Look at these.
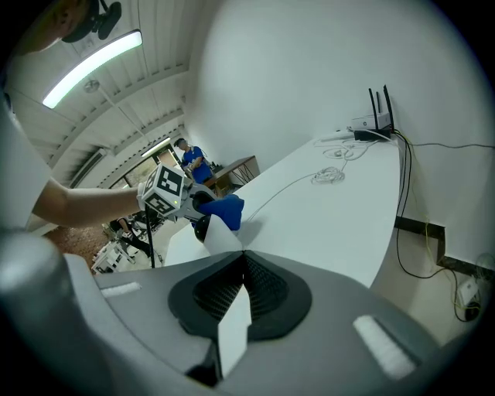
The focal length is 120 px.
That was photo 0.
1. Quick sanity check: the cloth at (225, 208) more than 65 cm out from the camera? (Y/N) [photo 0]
N
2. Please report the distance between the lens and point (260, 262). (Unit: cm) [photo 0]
8.0 cm
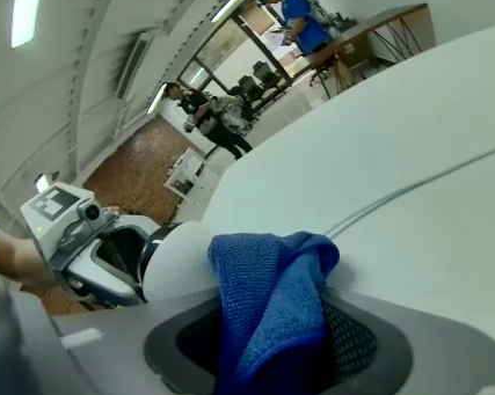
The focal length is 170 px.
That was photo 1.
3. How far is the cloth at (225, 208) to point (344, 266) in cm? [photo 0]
25.6 cm
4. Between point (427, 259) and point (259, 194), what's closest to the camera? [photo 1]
point (427, 259)
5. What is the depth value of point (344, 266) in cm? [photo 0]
12.3 cm
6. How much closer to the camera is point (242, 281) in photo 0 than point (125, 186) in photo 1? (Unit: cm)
395.4 cm
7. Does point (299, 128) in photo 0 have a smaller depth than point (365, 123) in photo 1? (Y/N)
N
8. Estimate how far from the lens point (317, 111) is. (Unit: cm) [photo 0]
63.9 cm
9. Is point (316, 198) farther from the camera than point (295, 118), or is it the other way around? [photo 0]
point (295, 118)
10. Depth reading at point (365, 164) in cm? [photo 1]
14.1 cm
